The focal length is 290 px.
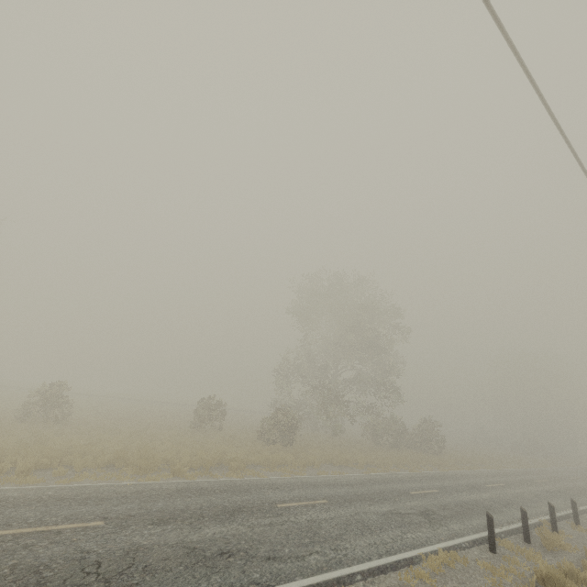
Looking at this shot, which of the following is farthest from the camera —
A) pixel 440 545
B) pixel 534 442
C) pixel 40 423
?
pixel 534 442

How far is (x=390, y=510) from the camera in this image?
11008 mm

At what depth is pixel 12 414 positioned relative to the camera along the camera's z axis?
69.0ft

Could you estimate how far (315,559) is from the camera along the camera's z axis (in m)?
7.10

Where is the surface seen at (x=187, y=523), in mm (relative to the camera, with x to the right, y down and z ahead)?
(-2841, 6162, 7871)

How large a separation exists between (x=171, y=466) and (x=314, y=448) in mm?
11847

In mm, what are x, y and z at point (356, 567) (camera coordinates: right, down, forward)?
(1507, 6566, 7039)

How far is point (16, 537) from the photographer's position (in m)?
6.21

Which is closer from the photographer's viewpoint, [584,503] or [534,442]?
[584,503]

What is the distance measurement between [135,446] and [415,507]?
14.7 metres

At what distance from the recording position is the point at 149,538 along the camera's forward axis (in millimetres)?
6871

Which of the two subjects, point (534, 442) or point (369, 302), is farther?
point (534, 442)

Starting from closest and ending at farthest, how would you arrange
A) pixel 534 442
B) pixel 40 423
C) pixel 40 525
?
1. pixel 40 525
2. pixel 40 423
3. pixel 534 442

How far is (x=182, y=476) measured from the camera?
12.4 metres

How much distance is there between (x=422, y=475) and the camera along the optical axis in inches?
725

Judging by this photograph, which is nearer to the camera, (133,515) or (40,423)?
(133,515)

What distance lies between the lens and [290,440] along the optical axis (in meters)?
22.6

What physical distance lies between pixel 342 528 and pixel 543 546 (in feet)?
24.8

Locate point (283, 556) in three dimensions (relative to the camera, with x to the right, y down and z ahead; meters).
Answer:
(-0.23, 6.26, 7.00)

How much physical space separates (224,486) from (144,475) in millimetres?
3615

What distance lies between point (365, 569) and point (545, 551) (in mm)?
7506
